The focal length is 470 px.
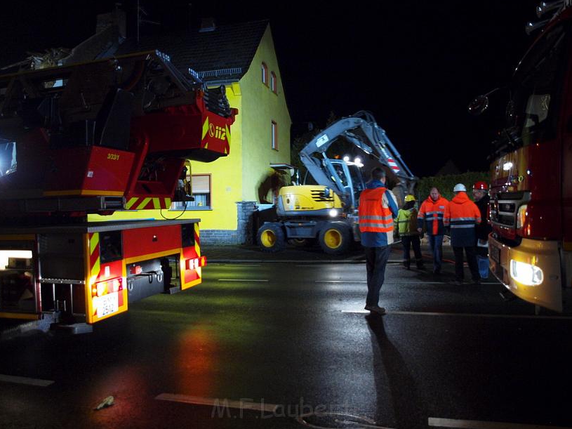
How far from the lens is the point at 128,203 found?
582 cm

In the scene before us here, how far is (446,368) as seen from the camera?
426 cm

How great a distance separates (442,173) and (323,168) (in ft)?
154

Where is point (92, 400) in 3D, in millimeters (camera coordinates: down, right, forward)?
(1497, -1559, 3762)

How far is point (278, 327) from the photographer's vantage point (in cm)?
580

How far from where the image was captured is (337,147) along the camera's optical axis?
25.8m

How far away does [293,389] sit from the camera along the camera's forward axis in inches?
153

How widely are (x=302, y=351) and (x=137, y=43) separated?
68.7 feet

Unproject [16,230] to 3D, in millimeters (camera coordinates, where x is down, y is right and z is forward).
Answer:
(163, -2719, 4716)

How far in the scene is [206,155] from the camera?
6.19 m

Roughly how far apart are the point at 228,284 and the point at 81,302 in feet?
14.9

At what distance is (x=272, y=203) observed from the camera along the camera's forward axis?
821 inches

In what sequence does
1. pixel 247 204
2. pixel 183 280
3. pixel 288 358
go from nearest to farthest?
pixel 288 358, pixel 183 280, pixel 247 204

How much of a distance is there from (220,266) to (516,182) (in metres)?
9.06

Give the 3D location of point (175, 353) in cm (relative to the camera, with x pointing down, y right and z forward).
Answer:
(145, -116, 488)

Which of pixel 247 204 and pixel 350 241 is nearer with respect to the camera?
pixel 350 241

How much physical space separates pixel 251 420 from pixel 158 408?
2.49 feet

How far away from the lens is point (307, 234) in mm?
14707

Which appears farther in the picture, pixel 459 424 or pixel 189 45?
pixel 189 45

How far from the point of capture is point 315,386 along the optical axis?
3.94m

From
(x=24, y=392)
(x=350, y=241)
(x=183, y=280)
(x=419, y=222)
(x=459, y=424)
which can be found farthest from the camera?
(x=350, y=241)

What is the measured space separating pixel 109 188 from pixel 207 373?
226cm
